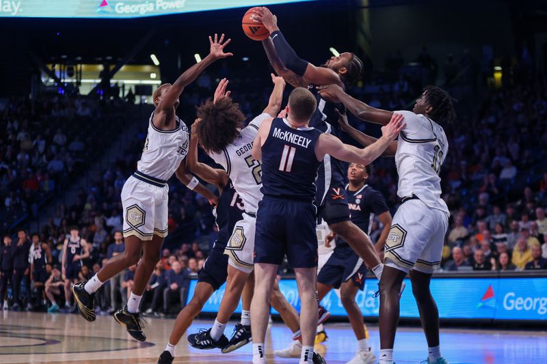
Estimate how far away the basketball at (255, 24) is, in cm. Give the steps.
Endpoints: (248, 9), (262, 40)
True size ≈ 32.8 cm
Apparent size = √((262 − 248)² + (40 − 9)²) = 34 px
Focal length ≈ 770 px
Distance from the camera = focal length × true size ÷ apparent size = 770 × 32.8 ÷ 34 = 742.8 cm
